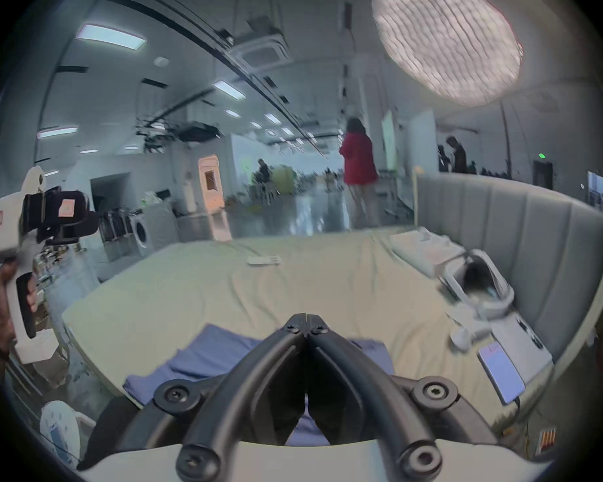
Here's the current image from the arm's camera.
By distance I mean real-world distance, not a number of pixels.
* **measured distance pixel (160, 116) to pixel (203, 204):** 413 centimetres
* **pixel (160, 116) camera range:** 397 centimetres
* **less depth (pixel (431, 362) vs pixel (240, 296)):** pixel (431, 362)
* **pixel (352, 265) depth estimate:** 74 centimetres
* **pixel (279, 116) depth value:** 644 centimetres
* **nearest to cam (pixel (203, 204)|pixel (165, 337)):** pixel (165, 337)
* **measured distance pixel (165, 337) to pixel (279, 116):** 802 centimetres
